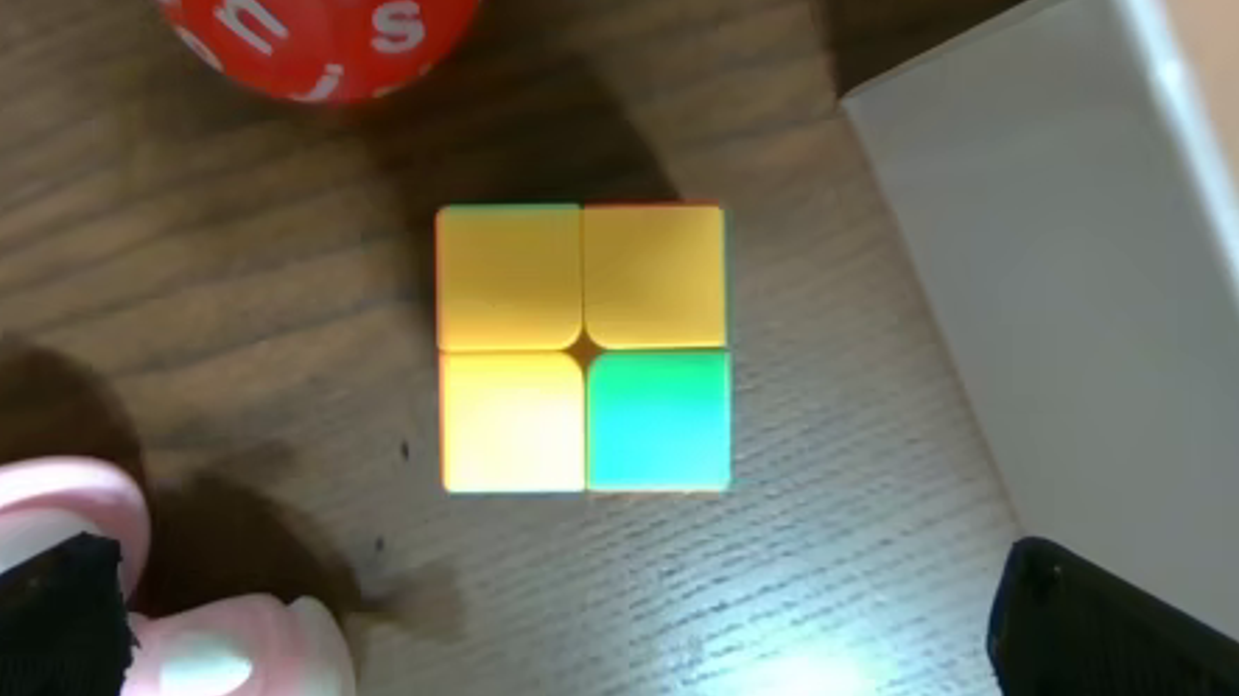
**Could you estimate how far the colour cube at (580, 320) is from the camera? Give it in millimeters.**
The depth is 154 millimeters.

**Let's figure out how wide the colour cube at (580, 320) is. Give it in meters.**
I'd put it at 0.048 meters.

